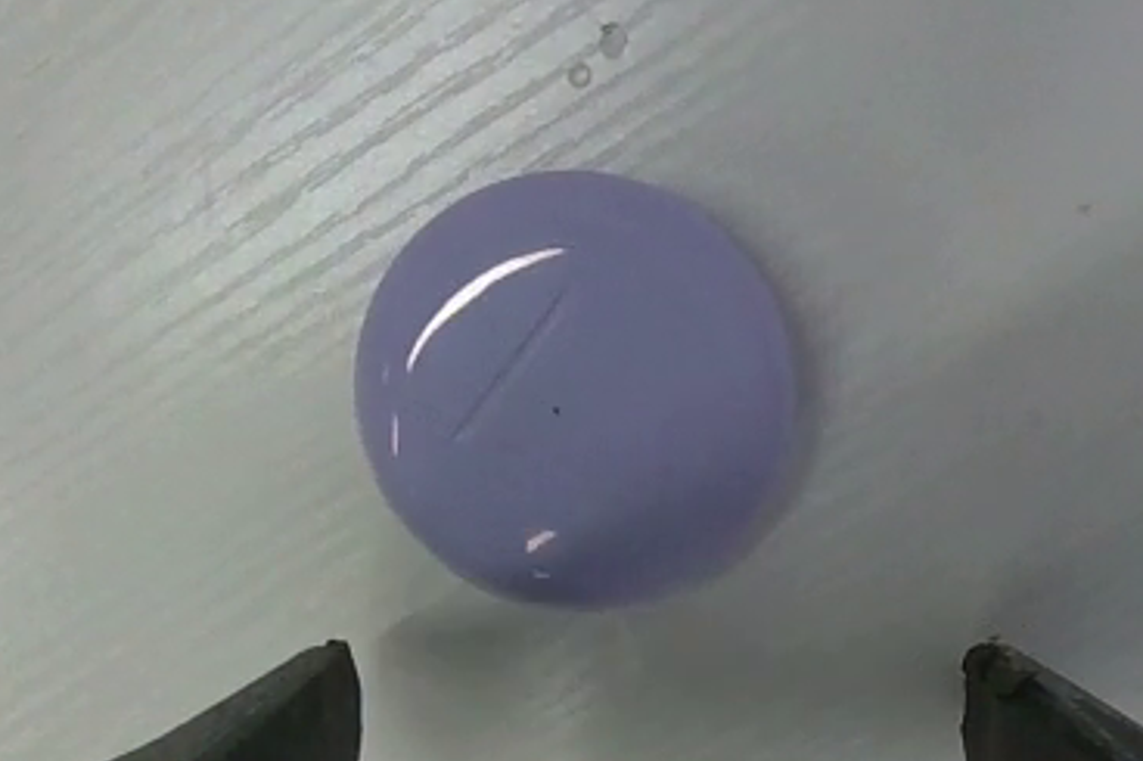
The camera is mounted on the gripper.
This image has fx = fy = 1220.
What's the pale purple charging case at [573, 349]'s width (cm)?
It measures about 4.8 cm.
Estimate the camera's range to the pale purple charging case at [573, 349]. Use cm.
12.7 cm, roughly.
